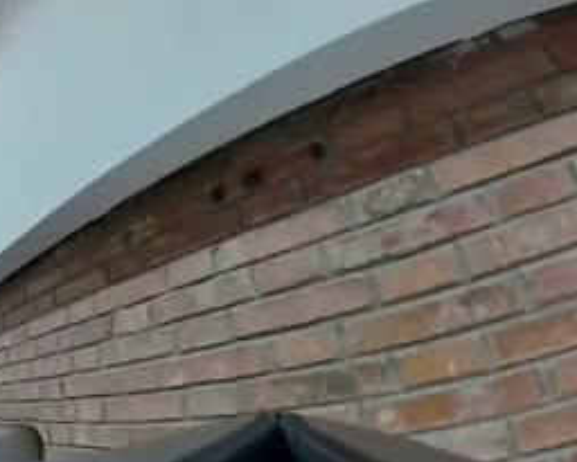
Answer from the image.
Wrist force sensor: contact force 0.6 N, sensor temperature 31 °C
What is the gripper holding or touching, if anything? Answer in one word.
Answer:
Nothing
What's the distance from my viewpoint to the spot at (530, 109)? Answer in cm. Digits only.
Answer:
41.9
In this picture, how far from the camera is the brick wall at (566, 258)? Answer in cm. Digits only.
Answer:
36.5
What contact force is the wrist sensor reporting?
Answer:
0.6 N
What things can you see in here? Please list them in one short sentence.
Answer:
I can see a brick wall, a pale surface with a grey edge, a dark pointed shape at the bottom and part of a rounded greyish object in the lower left corner.
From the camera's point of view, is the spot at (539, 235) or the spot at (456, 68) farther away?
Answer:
spot at (456, 68)
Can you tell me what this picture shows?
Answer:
A tilted, upward-looking view shows a weathered brick wall meeting a pale, smooth surface along a grey edge, with a dark pointed shape at the bottom.
